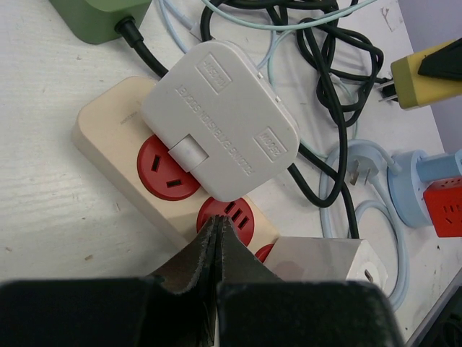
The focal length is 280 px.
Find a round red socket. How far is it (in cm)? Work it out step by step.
Location: (161, 173)
Edge pixels: (140, 149), (184, 198)
Apparent size = sqrt((184 - 140)^2 + (198 - 149)^2) = 66 px
Real size ≈ 3.2 cm
Distance = focal length * real size / apparent size = 280 * 3.2 / 66 = 13.6 cm
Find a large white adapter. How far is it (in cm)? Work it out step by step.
Location: (219, 116)
Edge pixels: (177, 64), (266, 180)
Apparent size = sqrt((266 - 177)^2 + (180 - 64)^2) = 146 px
Real size ≈ 6.3 cm
Distance = focal length * real size / apparent size = 280 * 6.3 / 146 = 12.1 cm
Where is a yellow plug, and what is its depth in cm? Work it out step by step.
Location: (417, 90)
Edge pixels: (412, 54), (428, 104)
Apparent size = sqrt((428 - 412)^2 + (104 - 54)^2) = 52 px
Real size ≈ 4.1 cm
Distance = focal length * real size / apparent size = 280 * 4.1 / 52 = 22.1 cm
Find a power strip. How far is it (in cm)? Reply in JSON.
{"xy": [110, 133], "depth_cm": 13.1}
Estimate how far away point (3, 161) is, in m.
0.128
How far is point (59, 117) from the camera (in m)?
0.146
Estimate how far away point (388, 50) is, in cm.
45.6
